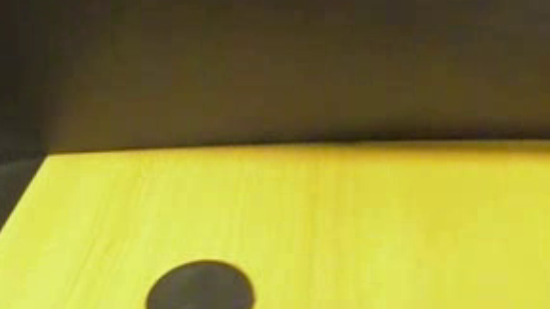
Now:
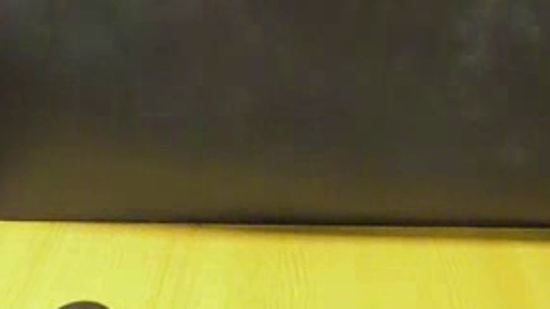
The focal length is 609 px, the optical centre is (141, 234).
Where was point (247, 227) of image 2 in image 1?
[414, 148]
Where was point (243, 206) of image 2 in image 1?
[414, 117]
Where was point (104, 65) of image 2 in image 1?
out of view
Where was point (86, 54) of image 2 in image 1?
out of view
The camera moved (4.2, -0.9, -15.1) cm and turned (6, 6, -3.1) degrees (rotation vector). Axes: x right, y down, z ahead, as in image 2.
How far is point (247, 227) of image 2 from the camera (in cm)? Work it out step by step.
In image 1: (414, 148)
Lens distortion: too large to triangulate
Estimated depth ~ 51.6 cm
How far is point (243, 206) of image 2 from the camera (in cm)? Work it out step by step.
In image 1: (414, 117)
Lens distortion: too large to triangulate
Estimated depth ~ 49.0 cm
